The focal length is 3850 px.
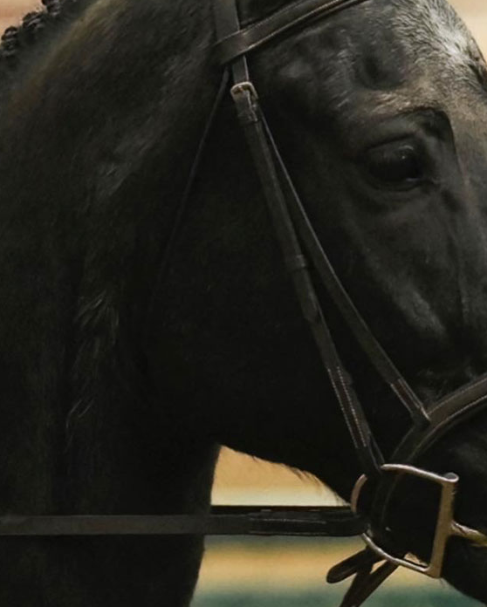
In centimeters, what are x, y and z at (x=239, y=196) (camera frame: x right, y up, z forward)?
(0, 10, 378)

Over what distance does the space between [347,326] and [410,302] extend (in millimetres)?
75

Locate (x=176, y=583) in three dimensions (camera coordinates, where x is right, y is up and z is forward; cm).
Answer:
(-7, -29, 394)

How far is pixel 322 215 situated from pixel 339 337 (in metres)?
0.12

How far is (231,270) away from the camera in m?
3.76

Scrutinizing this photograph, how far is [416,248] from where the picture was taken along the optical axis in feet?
11.9

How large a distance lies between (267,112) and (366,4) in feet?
0.47

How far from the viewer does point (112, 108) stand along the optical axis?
12.7ft

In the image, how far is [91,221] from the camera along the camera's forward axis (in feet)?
12.5

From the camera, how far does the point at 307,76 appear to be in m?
3.73

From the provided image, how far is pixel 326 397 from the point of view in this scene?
3.74 m

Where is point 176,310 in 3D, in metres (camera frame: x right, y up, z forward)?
(-0.07, -0.01, 3.79)

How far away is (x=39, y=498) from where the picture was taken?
12.6 ft

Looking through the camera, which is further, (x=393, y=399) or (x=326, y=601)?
(x=326, y=601)

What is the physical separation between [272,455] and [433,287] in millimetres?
325

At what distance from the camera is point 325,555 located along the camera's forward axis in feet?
52.2

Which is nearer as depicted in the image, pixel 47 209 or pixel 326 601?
pixel 47 209

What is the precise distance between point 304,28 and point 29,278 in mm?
380

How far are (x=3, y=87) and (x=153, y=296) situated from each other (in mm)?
395

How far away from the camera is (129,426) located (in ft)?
12.7
